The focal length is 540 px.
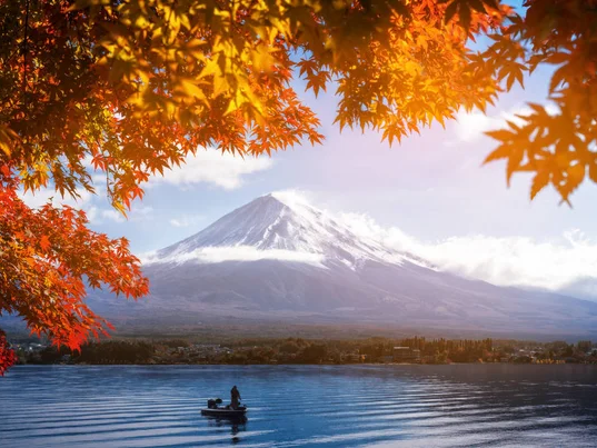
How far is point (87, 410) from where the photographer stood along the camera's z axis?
7874 centimetres

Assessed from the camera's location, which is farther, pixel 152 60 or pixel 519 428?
pixel 519 428

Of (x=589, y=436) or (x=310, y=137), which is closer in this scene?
(x=310, y=137)

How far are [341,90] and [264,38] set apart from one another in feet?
10.5

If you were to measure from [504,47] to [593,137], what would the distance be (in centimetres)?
161

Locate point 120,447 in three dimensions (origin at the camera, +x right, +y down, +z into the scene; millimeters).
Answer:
(-16576, 20835, 51023)

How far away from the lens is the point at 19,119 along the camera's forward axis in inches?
236

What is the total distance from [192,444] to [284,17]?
188 feet

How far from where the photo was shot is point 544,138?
3.16 metres

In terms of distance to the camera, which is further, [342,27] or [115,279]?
[115,279]

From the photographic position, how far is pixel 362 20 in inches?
146

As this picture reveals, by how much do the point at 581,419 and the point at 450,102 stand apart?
87586mm

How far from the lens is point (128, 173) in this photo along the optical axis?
8624 mm

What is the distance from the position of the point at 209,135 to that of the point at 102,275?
412 centimetres

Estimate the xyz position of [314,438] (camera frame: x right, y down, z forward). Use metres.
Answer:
(1.71, 23.47, 59.45)

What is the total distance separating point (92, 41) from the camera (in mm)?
5872

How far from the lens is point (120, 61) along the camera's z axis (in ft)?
12.7

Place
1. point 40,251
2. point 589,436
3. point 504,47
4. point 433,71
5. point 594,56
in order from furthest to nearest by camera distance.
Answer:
point 589,436, point 40,251, point 433,71, point 504,47, point 594,56

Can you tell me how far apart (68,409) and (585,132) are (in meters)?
88.6

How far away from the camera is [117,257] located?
34.4 ft

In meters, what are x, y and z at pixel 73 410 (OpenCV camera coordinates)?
(-32.28, 26.86, 78.84)

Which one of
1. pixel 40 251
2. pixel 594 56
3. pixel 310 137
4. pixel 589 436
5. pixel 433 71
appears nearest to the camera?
pixel 594 56

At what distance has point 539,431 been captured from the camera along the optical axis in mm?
68911
